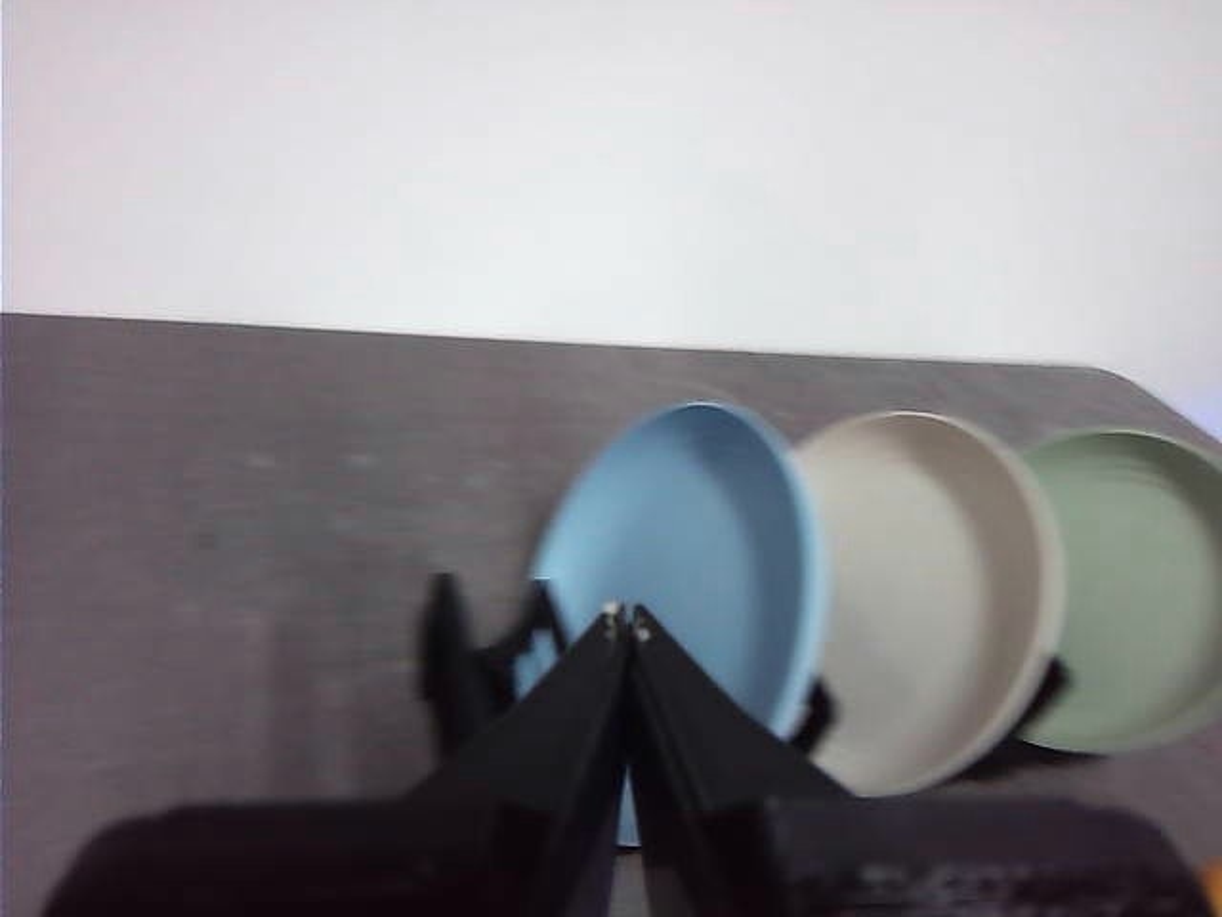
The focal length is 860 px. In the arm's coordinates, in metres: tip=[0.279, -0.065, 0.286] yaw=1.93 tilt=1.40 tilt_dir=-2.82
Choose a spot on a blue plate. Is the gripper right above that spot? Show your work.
Blue plate: pixel (707, 554)
Where the gripper would land: below the image
Gap right in the image ≈ 0.073 m
Gap up in the image ≈ 0.238 m
Image right, in the arm's axes = (cos(yaw), sin(yaw)) = (cos(1.93), sin(1.93)) = (-0.352, 0.936)
Image up, in the arm's axes = (-sin(yaw), cos(yaw)) = (-0.936, -0.352)
Move = gap right · image right + gap up · image up = 0.073 · (-0.352, 0.936) + 0.238 · (-0.936, -0.352) = (-0.248, -0.015) m
Goal = tip + move = (0.279, -0.065) + (-0.248, -0.015) = (0.031, -0.080) m
Length of the move = √((-0.248)² + (-0.015)²) = 0.248 m
Lined up (within 0.02 m)? 0.248 ≥ 0.02, so no
